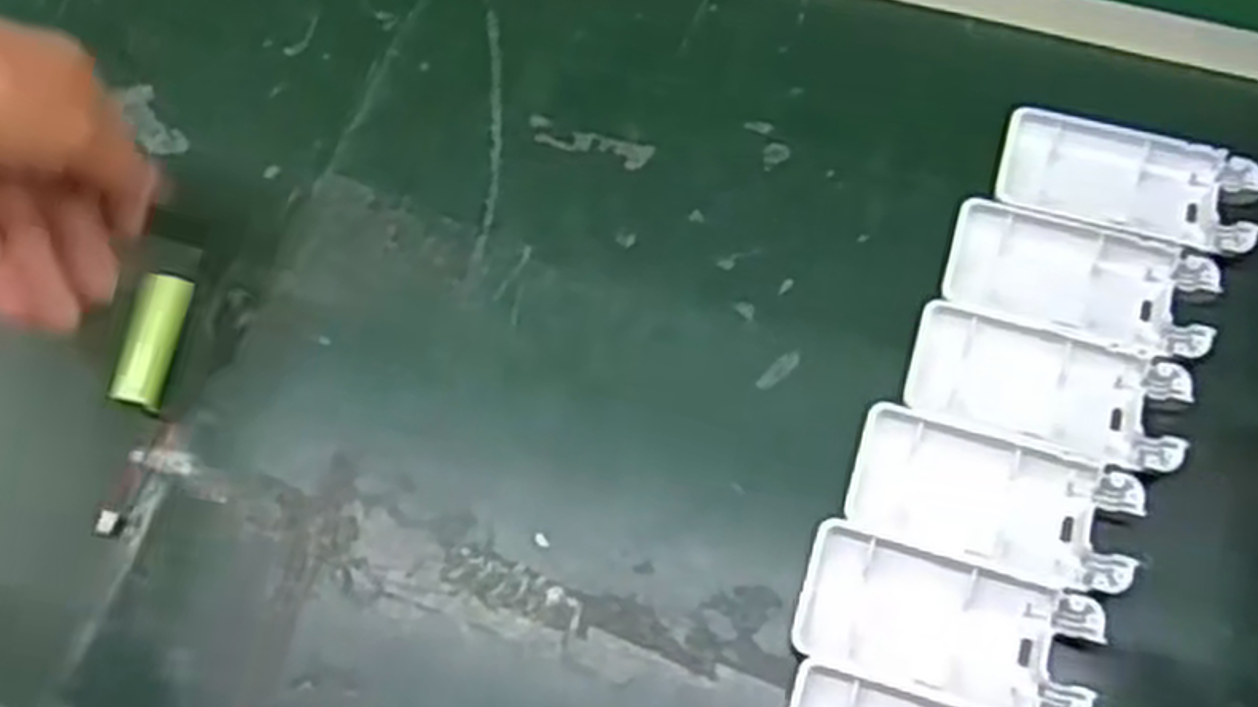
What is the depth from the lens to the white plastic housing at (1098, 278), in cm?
44.6
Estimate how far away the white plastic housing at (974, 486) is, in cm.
41.2
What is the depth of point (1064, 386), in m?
0.422
